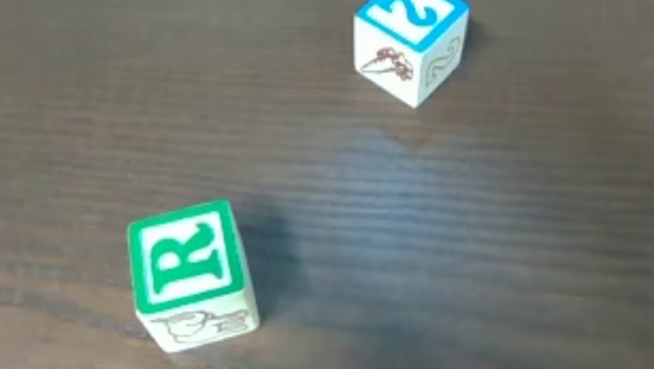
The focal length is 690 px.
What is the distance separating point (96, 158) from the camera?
247mm

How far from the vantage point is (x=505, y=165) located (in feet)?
0.783

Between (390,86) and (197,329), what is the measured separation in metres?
0.109

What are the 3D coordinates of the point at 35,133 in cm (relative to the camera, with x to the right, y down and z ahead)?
(-10.8, -1.9, 25.4)

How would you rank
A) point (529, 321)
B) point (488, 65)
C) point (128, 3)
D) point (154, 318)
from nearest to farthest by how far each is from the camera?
point (154, 318), point (529, 321), point (488, 65), point (128, 3)

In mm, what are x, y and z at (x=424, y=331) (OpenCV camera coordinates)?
(29, 43, 210)

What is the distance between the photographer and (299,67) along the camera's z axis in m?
0.264

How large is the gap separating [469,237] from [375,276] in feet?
0.109

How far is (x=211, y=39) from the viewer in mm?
274

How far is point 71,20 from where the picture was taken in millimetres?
283

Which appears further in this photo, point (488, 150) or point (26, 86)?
point (26, 86)

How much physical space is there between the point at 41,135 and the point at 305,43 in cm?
10.5

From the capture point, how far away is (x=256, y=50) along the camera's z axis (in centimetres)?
27.0

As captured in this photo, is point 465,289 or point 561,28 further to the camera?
point 561,28

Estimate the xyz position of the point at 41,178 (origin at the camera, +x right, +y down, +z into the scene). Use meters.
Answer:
(-0.101, -0.003, 0.244)

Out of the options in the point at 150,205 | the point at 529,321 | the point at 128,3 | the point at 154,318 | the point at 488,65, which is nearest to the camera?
the point at 154,318

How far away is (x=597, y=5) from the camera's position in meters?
0.275

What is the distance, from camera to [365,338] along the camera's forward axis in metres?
0.210

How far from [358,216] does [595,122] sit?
92 millimetres

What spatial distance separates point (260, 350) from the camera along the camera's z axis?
20.9 cm

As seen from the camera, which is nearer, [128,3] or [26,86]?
[26,86]

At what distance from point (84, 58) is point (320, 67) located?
0.311 ft

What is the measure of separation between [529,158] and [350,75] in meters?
0.073
